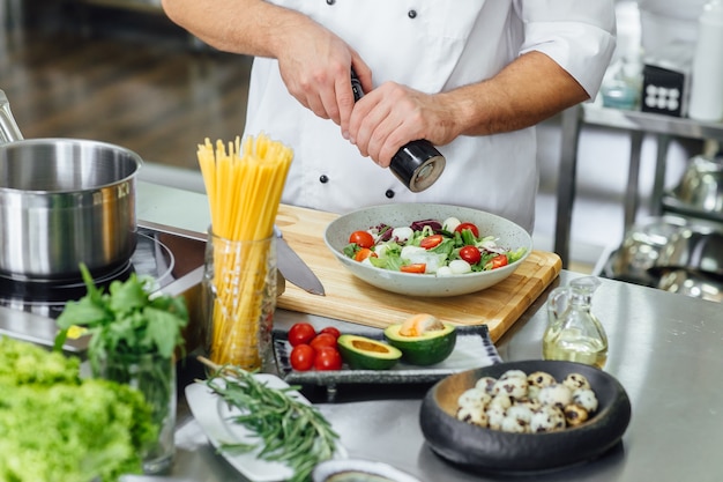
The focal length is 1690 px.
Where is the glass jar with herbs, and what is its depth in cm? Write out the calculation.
Position in the image: (134, 349)
Edges: (83, 266), (171, 462)
Apparent size = sqrt((171 - 83)^2 + (462 - 266)^2) = 215 px
Real size ≈ 20.0 cm
Distance from the camera = focal length * real size / apparent size = 1690 * 20.0 / 215 = 157.2 cm
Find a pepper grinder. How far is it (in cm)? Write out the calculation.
Position in the image: (411, 156)
Edges: (351, 71), (432, 183)
Apparent size = sqrt((432 - 351)^2 + (183 - 71)^2) = 138 px
Real size ≈ 17.2 cm
Distance from the camera = focal length * real size / apparent size = 1690 * 17.2 / 138 = 210.6 cm
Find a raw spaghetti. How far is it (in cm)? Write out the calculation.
Position in the image: (241, 243)
Edges: (237, 365), (248, 136)
Apparent size = sqrt((248 - 237)^2 + (365 - 136)^2) = 229 px
Real size ≈ 23.8 cm
Distance from the camera = focal length * real size / apparent size = 1690 * 23.8 / 229 = 175.6 cm
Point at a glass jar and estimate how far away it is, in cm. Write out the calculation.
Position in the image: (239, 301)
Edges: (239, 241), (239, 366)
Apparent size = 366 - 241 = 125 px
Real size ≈ 13.2 cm
Distance from the camera = focal length * real size / apparent size = 1690 * 13.2 / 125 = 178.5 cm
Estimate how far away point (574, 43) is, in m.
2.302
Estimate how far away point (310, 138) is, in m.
2.402
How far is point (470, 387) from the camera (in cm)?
172.7
